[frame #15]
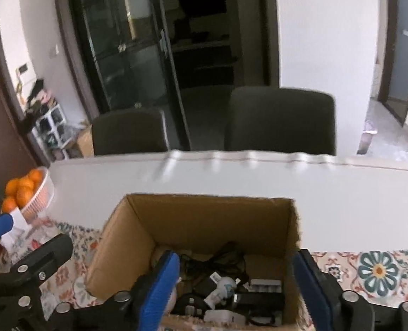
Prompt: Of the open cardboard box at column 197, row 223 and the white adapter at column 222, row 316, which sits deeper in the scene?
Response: the open cardboard box

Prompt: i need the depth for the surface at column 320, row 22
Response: 89.5 centimeters

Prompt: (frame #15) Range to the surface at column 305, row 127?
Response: 65.4 centimeters

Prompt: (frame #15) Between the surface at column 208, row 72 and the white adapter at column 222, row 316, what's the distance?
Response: 338.6 centimeters

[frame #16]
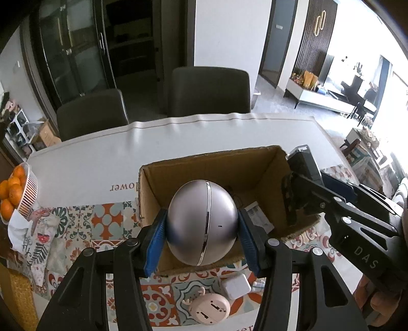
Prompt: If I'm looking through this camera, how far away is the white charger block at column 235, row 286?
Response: 22.5 centimeters

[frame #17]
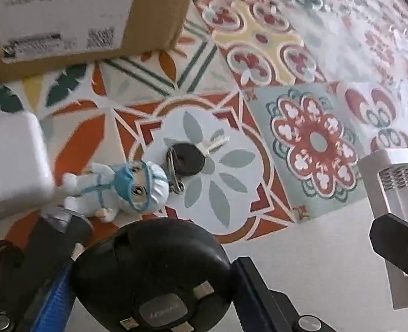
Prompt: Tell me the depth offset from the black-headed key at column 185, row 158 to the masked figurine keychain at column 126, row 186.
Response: -3.9 centimeters

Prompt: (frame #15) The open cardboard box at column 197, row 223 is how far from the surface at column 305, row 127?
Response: 53.4 centimeters

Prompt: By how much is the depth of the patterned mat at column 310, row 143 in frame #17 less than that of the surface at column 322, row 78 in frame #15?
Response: 88.8 centimeters

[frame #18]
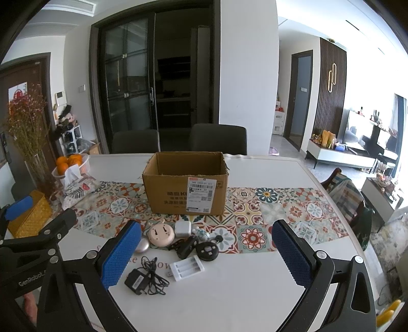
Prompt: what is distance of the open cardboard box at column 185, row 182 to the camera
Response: 41.2 centimeters

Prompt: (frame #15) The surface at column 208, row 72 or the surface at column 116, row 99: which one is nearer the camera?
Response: the surface at column 116, row 99

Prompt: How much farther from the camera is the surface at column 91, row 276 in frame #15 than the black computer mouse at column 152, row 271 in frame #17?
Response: 11.1 centimeters

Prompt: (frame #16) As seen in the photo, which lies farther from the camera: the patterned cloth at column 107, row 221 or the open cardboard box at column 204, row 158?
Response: the patterned cloth

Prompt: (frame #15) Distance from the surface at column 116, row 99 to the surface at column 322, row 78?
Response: 156.6 centimeters

